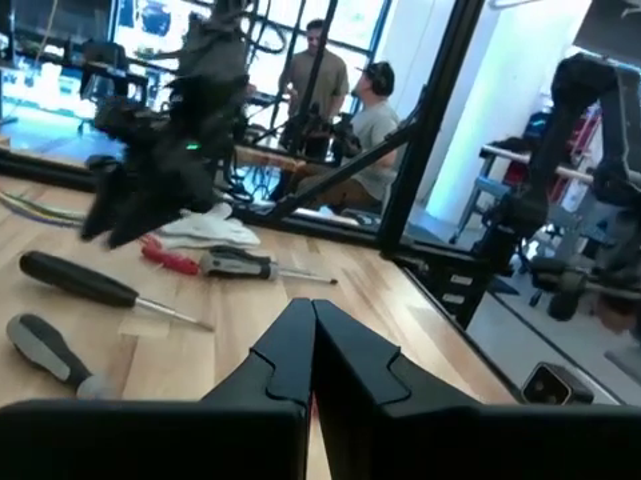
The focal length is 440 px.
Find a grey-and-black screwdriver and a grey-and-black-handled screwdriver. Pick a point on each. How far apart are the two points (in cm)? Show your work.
Grey-and-black screwdriver: pixel (229, 262), depth ~ 54.7 cm
Grey-and-black-handled screwdriver: pixel (54, 271), depth ~ 41.1 cm
Difference across the image ~ 15.4 cm
Depth difference = 54.7 - 41.1 = 13.6 cm
Distance = sqrt(difference across the image**2 + depth difference**2) = sqrt(15.4**2 + 13.6**2) = 20.5 cm
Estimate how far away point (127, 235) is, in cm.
40.6
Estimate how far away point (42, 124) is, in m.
3.587
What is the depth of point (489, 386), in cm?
45.4
